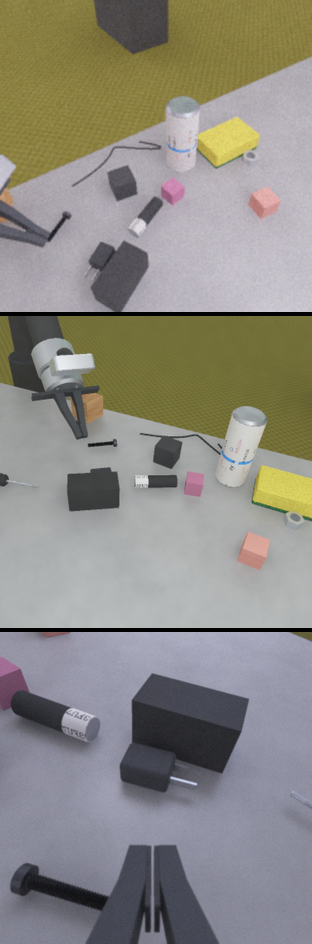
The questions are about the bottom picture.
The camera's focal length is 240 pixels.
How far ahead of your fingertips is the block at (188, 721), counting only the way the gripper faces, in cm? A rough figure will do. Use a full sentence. Only counting the approach direction, the block at (188, 721) is forward of the fingertip plane by 8 cm.
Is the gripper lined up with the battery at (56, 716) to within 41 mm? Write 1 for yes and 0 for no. 0
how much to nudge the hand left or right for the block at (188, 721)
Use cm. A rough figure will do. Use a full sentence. Centering the tool tip on the block at (188, 721) calls for a sideways translation of 2 cm to the right.
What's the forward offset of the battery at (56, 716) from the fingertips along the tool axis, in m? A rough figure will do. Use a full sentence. To be level with the battery at (56, 716), the gripper must still advance 0.11 m.
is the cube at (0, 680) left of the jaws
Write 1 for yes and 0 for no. 1
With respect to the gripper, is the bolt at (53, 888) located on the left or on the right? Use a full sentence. With respect to the fingers, the bolt at (53, 888) is located on the left.
